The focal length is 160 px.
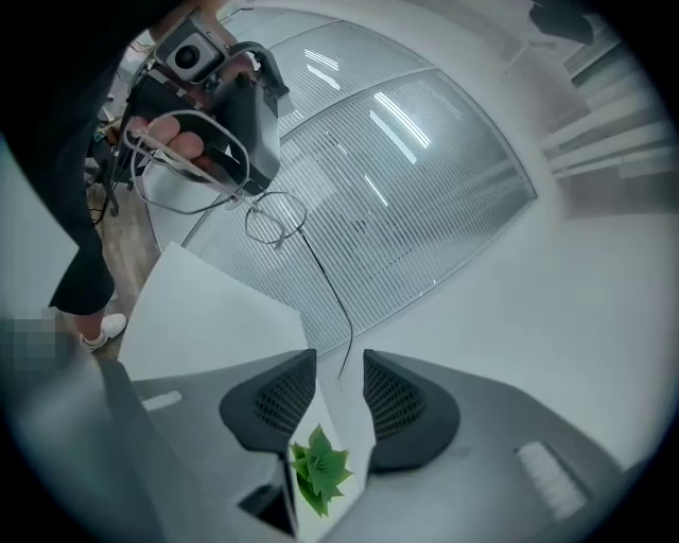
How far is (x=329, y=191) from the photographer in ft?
2.216

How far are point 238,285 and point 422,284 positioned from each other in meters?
0.773

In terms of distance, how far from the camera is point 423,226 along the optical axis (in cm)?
65.5

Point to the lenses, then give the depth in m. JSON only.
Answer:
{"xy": [274, 216], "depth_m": 0.712}

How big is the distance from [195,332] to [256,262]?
0.496 meters

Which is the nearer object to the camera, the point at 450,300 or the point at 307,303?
the point at 450,300

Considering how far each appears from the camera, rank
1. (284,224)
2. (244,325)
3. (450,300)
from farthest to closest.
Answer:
(284,224), (450,300), (244,325)

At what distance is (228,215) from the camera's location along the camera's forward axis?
28.69 inches

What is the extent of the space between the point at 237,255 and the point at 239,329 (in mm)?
475

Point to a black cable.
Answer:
(331, 286)

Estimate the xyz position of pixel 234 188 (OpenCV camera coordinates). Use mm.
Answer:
(-62, -50, 82)

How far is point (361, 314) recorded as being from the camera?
0.751 metres

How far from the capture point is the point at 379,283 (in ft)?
2.357

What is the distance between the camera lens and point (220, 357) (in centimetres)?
32.0

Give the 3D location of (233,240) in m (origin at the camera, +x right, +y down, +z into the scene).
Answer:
(-0.540, -0.159, 0.747)

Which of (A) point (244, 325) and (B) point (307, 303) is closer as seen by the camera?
(A) point (244, 325)

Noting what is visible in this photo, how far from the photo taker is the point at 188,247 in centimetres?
78.8

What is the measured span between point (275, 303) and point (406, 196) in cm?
74.4

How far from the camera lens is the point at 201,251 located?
78.2cm
